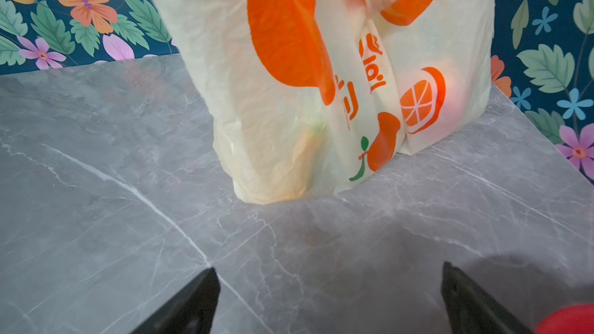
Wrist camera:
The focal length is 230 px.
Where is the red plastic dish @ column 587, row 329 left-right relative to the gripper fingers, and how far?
Right by 0.11m.
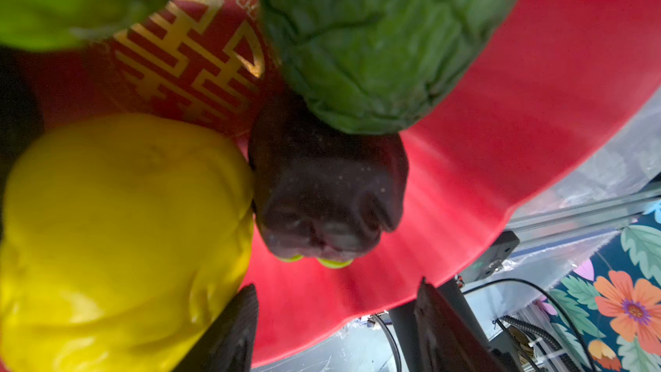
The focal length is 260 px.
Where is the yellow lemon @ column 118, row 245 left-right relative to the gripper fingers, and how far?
Left by 0.05m.
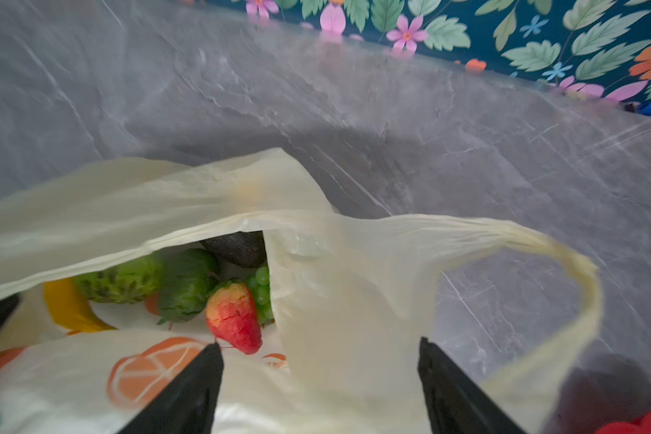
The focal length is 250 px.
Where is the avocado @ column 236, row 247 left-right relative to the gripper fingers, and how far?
Left by 0.08m.
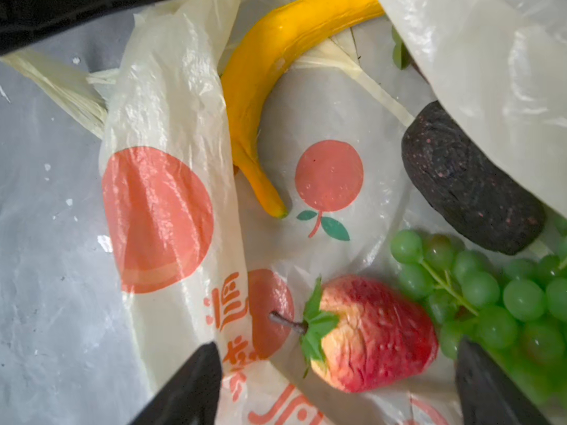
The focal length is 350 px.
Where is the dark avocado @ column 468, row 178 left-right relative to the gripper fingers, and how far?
Right by 0.07m.
